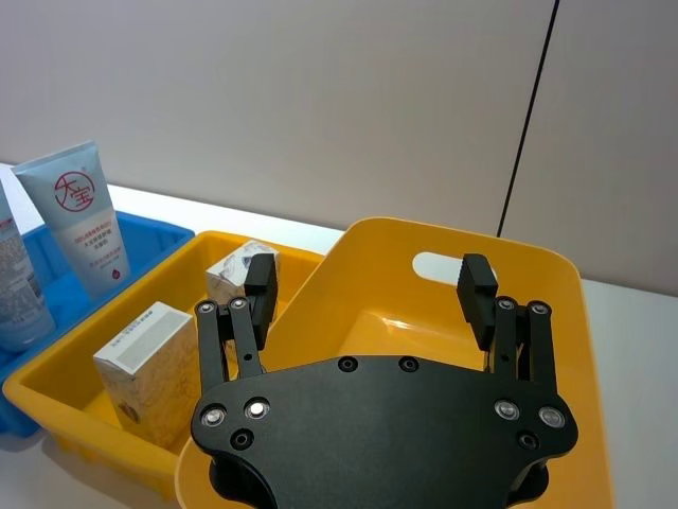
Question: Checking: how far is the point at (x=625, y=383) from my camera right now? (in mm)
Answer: Its depth is about 397 millimetres.

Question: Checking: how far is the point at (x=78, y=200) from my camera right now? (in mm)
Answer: Its depth is about 367 millimetres.

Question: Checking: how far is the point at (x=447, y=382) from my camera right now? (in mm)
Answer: Its depth is about 120 millimetres.

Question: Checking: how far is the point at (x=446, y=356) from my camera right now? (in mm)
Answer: Its depth is about 413 millimetres.

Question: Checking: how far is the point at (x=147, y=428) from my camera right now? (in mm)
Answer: Its depth is about 300 millimetres.

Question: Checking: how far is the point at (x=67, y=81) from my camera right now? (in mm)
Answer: Its depth is about 659 millimetres.

